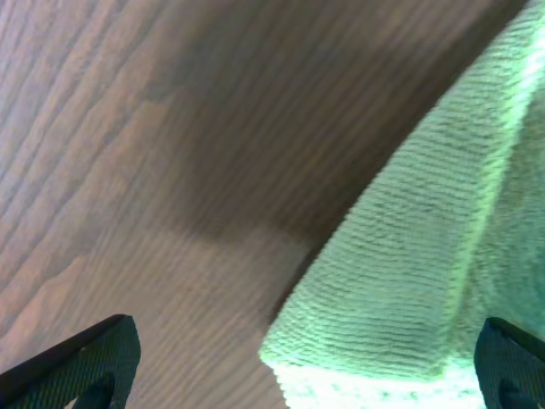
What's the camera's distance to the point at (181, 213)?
~14.0 cm
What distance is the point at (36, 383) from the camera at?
~6.5 cm
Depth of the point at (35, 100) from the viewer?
~16.2 cm
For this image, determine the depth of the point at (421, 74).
~9.5 cm
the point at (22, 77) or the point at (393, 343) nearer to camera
the point at (393, 343)
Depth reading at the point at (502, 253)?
~9.4 cm
